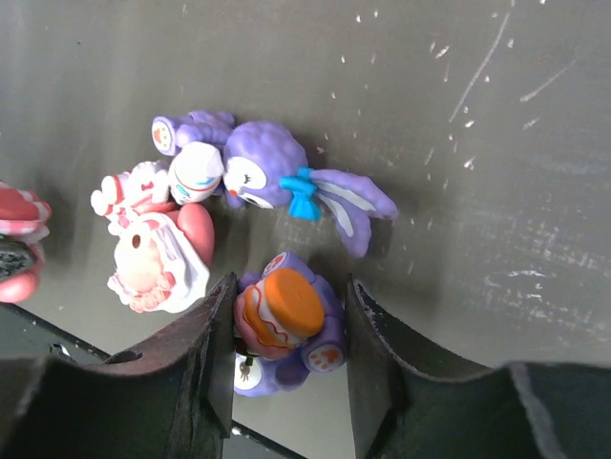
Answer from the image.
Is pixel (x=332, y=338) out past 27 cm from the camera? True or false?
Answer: False.
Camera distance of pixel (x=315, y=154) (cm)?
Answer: 15.4
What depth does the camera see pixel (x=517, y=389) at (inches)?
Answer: 1.3
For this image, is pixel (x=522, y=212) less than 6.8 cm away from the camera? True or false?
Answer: False.
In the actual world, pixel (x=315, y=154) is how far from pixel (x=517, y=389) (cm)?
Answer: 13.1
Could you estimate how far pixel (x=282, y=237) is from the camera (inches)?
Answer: 6.4
